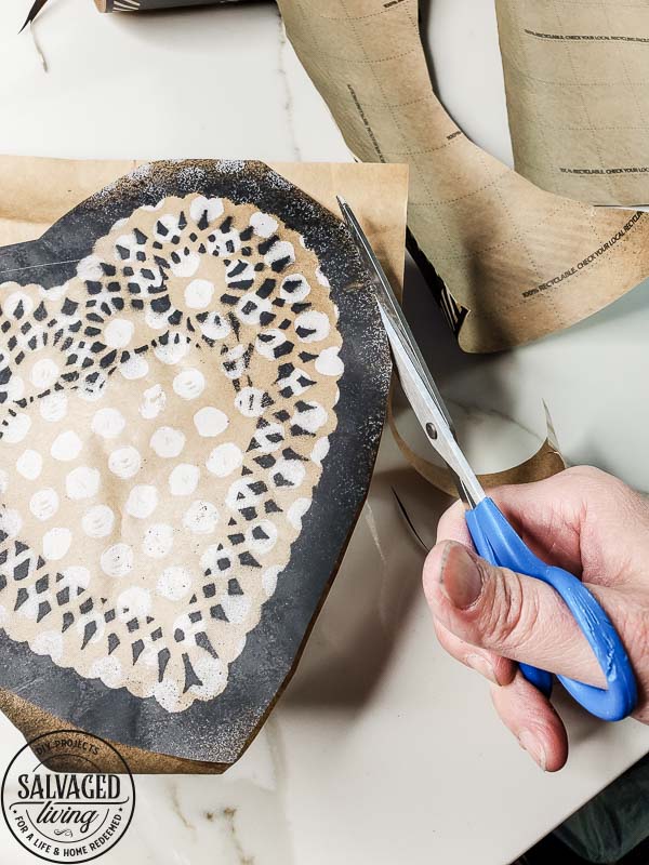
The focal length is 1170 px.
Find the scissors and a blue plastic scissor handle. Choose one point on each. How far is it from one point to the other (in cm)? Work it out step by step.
Scissors: pixel (493, 521), depth ≈ 37.9 cm
Blue plastic scissor handle: pixel (577, 602), depth ≈ 35.3 cm
Difference in the image plane ≈ 3.1 cm
Depth difference = 37.9 - 35.3 = 2.6 cm
Straight-line distance = sqrt(difference in the image plane^2 + depth difference^2) = sqrt(3.1^2 + 2.6^2) = 4.0 cm
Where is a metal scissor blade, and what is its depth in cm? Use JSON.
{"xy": [415, 370], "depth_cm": 41.1}
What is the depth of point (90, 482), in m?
0.42
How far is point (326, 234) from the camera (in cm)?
45.6
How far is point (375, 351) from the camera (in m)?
0.44
